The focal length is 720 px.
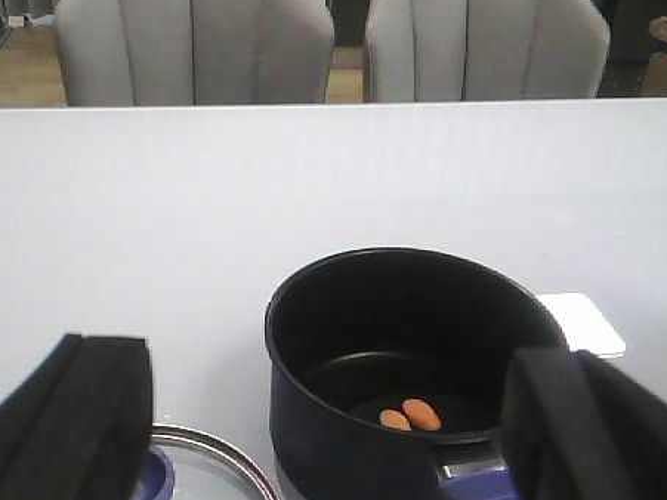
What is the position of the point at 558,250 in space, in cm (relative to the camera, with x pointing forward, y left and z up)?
(66.5, -20.5, 0.0)

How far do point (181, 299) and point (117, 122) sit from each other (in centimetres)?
37.2

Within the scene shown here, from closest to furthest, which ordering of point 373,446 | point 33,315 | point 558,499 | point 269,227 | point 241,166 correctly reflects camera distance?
point 558,499 → point 373,446 → point 33,315 → point 269,227 → point 241,166

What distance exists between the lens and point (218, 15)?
51.74 inches

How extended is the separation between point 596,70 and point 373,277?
1.06 meters

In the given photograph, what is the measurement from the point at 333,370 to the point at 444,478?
0.17 m

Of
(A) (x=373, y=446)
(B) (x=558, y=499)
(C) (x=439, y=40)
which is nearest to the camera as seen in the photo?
(B) (x=558, y=499)

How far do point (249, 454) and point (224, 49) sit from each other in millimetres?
1032

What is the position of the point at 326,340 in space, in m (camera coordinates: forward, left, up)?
(0.492, 0.005, -0.061)

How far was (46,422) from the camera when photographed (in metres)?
0.08

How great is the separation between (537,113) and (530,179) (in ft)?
0.70

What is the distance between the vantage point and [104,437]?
0.08 metres

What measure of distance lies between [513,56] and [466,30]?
10.7 cm

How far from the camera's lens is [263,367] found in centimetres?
50.5

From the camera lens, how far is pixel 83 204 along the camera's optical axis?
0.69 meters

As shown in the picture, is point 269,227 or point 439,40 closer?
point 269,227

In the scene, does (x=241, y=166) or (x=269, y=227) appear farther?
(x=241, y=166)

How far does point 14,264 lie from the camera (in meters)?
0.59

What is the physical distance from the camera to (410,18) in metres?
1.34

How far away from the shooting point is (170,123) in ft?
2.83

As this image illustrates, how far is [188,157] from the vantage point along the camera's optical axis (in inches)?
30.93

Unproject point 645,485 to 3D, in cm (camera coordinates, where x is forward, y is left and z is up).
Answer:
(8.2, -3.4, -2.6)

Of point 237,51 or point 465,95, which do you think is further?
point 465,95
